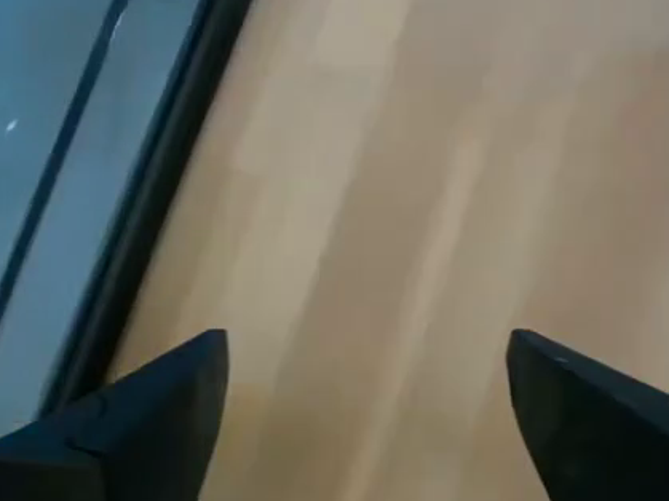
Say the depth of pixel (559, 396). Reply in plain English. Answer: Measured from the camera, pixel (559, 396) is 0.085 m away.
Report the depth value at pixel (340, 21). Reply in plain English. Answer: Measured from the camera, pixel (340, 21) is 0.273 m away.
I want to know how far pixel (467, 441) is from pixel (391, 213). Reply in plain English. Answer: distance from pixel (467, 441) to pixel (391, 213) is roughly 0.101 m
